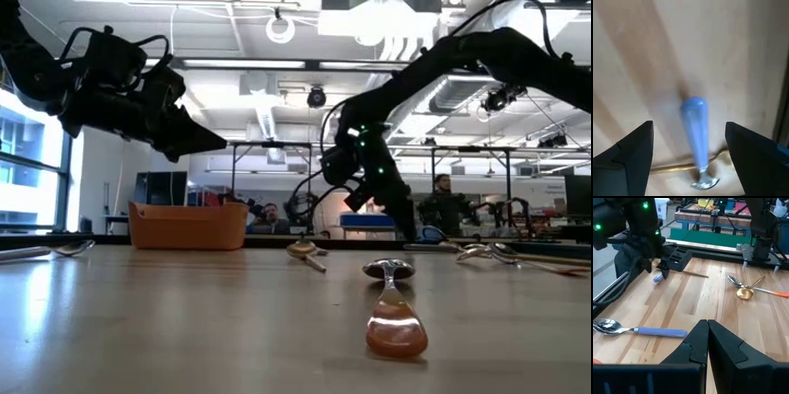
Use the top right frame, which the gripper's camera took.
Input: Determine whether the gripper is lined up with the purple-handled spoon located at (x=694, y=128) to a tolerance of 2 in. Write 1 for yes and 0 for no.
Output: 1
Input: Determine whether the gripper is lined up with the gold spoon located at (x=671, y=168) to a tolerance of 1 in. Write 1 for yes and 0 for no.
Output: 0
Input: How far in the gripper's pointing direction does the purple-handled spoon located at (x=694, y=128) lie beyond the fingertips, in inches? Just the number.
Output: 1
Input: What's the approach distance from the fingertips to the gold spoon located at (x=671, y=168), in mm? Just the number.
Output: 65
